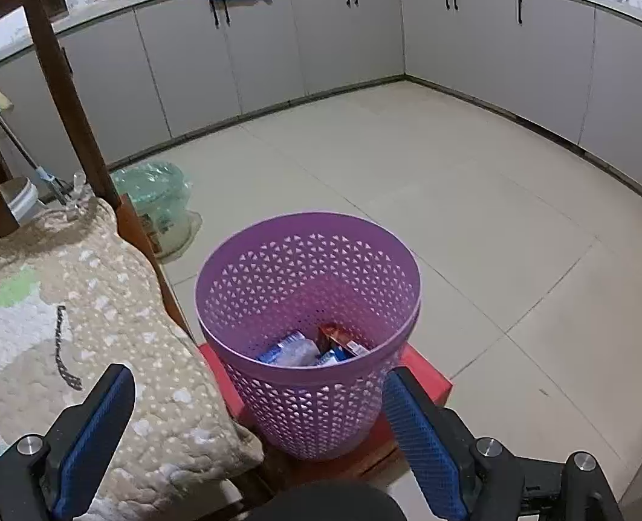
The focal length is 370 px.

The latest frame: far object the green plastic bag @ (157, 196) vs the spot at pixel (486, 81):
The spot at pixel (486, 81).
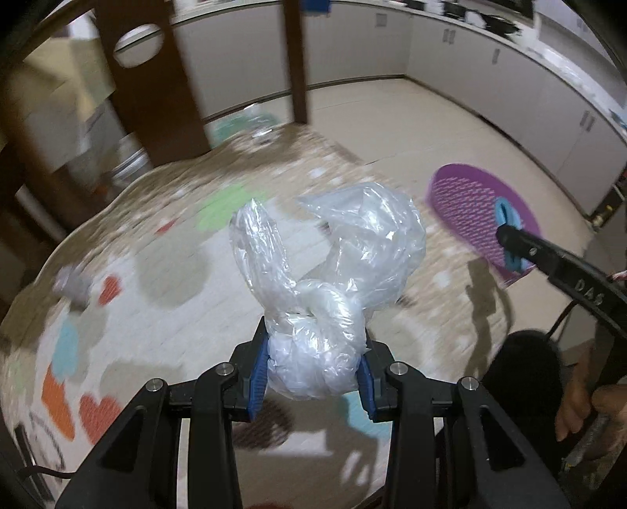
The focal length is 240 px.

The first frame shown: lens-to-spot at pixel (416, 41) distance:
1.91 m.
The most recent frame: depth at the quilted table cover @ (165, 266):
0.23 m.
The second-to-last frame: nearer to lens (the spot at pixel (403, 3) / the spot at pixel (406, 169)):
The spot at pixel (406, 169).
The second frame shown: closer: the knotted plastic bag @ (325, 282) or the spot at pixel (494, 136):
The knotted plastic bag @ (325, 282).
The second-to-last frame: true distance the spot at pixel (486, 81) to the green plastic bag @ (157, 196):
1.74 m.
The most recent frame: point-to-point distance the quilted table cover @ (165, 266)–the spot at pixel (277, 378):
0.21 m.
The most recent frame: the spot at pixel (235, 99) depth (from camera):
1.23 m.
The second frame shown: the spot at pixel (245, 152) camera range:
0.32 m.
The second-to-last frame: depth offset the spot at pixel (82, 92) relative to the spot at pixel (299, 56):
-0.50 m.
